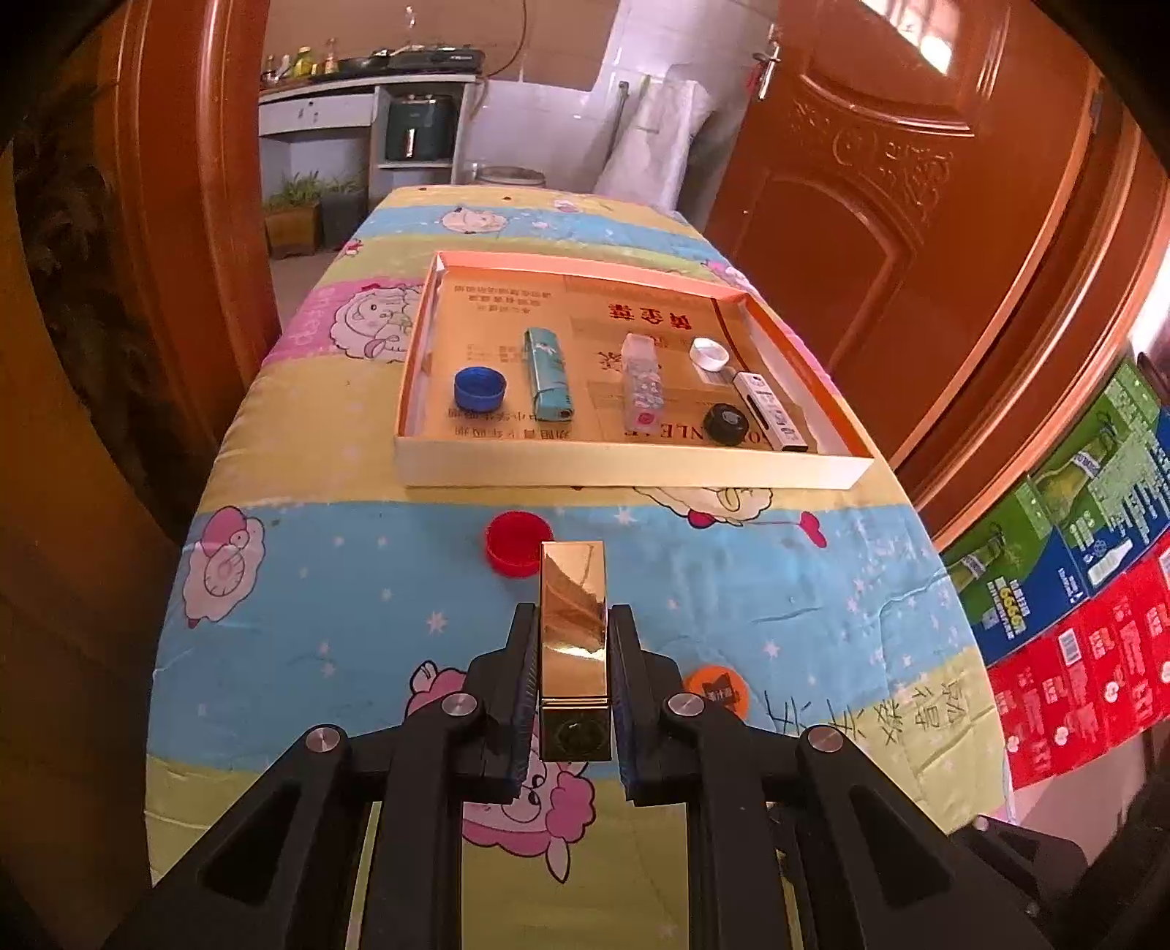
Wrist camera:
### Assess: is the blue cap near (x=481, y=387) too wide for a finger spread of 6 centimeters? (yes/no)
No

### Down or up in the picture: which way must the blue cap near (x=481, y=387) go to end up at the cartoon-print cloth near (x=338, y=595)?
Down

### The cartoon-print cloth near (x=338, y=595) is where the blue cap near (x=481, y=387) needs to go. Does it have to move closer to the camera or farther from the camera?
Closer

